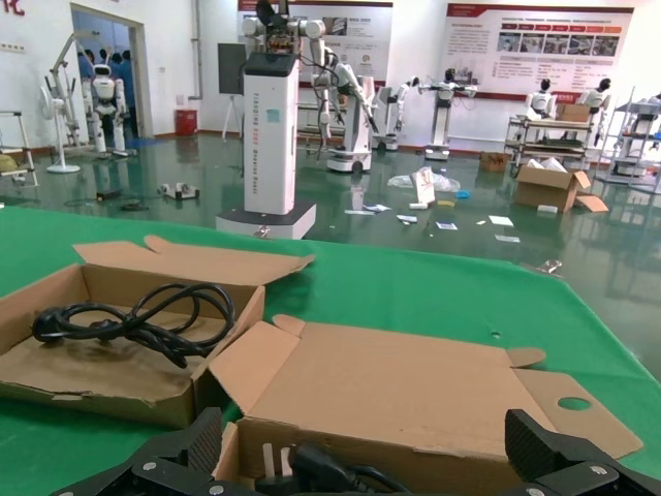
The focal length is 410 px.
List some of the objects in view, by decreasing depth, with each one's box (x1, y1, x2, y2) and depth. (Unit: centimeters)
1. red bin: [176, 110, 198, 136]; 697.9 cm
2. white humanoid robot: [372, 76, 420, 151]; 636.1 cm
3. white humanoid robot: [418, 68, 477, 160]; 623.4 cm
4. red and white poster: [238, 0, 392, 85]; 608.8 cm
5. red and white poster: [442, 3, 633, 101]; 587.7 cm
6. metal cart: [504, 115, 593, 176]; 550.7 cm
7. white humanoid robot: [317, 49, 378, 173]; 548.4 cm
8. white humanoid robot: [526, 79, 557, 119]; 544.8 cm
9. open brown cardboard box: [556, 103, 590, 123]; 539.7 cm
10. white humanoid robot: [83, 64, 129, 157]; 526.5 cm
11. white humanoid robot: [576, 79, 611, 146]; 512.8 cm
12. clear plastic bag: [387, 173, 461, 192]; 489.1 cm
13. open brown cardboard box: [515, 165, 608, 213]; 433.5 cm
14. metal cart: [0, 111, 38, 186]; 414.2 cm
15. white mobile robot: [216, 0, 325, 239]; 253.5 cm
16. black power cable: [32, 283, 235, 368]; 42.4 cm
17. open brown cardboard box: [0, 236, 313, 427]; 39.5 cm
18. open brown cardboard box: [210, 315, 642, 496]; 32.8 cm

